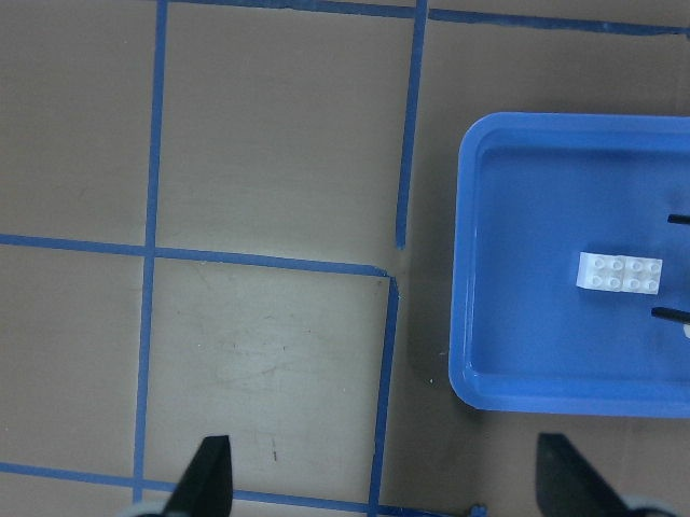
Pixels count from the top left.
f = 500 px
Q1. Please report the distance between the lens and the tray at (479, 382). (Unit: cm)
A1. Looks like 47 centimetres.

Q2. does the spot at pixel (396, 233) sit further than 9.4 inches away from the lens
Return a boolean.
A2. True

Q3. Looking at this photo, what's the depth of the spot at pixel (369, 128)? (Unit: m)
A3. About 0.47 metres.

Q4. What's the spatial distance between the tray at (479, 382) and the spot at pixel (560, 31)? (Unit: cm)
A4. Approximately 33 centimetres.

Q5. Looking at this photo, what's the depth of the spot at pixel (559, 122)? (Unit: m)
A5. It's 0.43 metres away.

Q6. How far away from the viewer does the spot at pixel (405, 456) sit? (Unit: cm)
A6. Looks like 49 centimetres.

